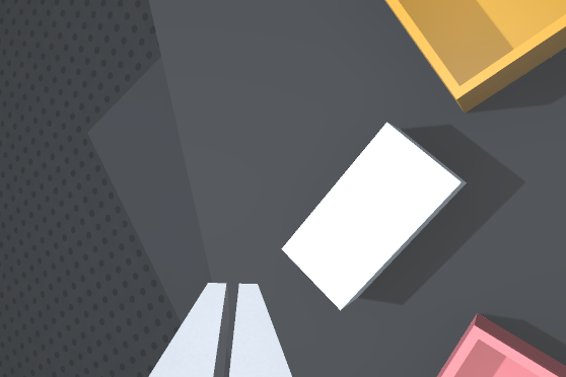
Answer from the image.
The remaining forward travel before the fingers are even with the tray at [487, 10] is 15.5 cm.
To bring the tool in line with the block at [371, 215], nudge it right.
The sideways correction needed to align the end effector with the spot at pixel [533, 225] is 13.2 cm right.
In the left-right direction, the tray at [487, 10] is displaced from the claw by 11.1 cm right.
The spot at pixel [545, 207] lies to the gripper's right.
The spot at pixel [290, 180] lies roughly 16.0 cm from the fingertips.
